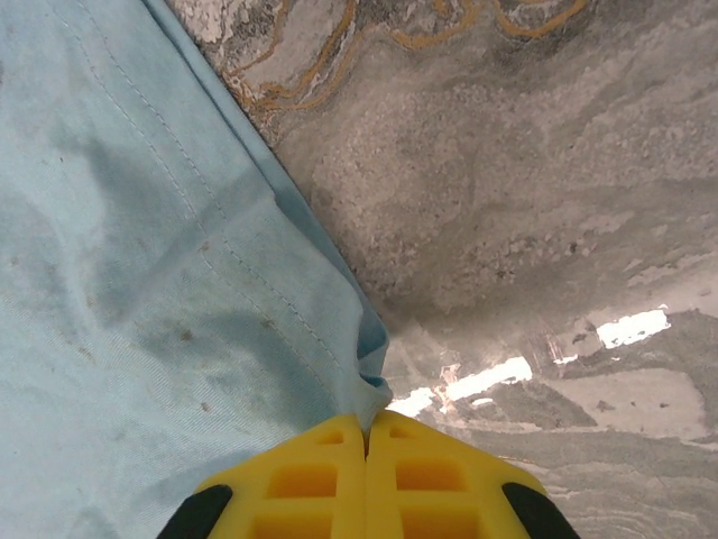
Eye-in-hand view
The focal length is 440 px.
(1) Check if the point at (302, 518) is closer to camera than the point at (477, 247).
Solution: Yes.
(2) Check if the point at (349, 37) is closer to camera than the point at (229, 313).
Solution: Yes.
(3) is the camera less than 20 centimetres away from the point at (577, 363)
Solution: Yes.
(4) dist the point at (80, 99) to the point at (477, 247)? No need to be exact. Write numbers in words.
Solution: Eleven centimetres.
